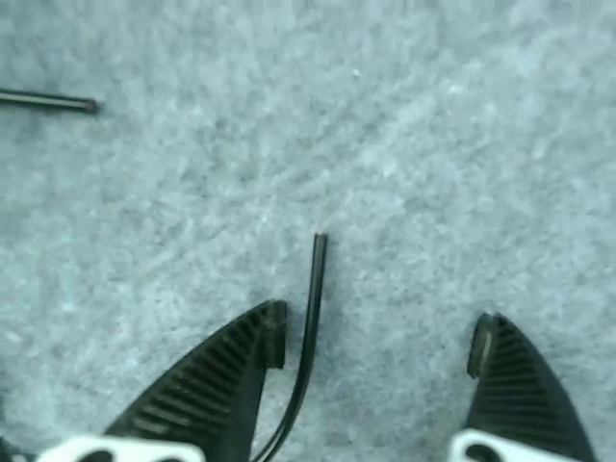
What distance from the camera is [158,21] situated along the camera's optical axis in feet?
0.32

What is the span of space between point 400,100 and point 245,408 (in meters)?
0.07

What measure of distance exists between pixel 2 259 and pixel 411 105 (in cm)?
11.4

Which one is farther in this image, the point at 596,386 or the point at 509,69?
the point at 596,386

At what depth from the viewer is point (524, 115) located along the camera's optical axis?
0.320 ft

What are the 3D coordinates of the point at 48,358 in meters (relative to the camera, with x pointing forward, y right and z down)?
(0.127, -0.079, 0.037)

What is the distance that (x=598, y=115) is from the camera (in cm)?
9.7

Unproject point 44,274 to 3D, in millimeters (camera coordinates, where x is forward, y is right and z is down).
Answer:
(118, -74, 12)

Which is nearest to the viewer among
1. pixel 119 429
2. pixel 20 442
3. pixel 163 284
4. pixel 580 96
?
pixel 119 429

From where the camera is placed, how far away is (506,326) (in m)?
0.11

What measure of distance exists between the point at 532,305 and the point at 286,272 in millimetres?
64

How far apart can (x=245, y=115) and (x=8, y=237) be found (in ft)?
0.24

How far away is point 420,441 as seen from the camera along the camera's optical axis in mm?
128

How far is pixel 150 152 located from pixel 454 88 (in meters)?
0.07

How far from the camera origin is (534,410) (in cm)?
8.5

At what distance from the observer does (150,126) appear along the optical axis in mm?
104

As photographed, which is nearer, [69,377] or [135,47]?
[135,47]

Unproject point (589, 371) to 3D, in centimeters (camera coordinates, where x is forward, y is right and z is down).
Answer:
(11.7, 7.3, 3.8)

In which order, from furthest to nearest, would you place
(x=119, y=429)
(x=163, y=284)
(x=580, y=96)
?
(x=163, y=284) > (x=580, y=96) > (x=119, y=429)

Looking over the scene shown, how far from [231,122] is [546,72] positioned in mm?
71

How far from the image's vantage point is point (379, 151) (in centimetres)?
10.2

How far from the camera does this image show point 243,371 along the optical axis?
0.09 meters

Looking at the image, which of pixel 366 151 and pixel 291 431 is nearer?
pixel 366 151
